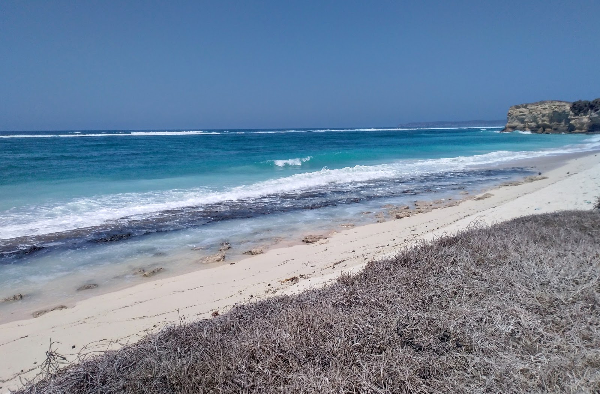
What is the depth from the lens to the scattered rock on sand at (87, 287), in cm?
587.9
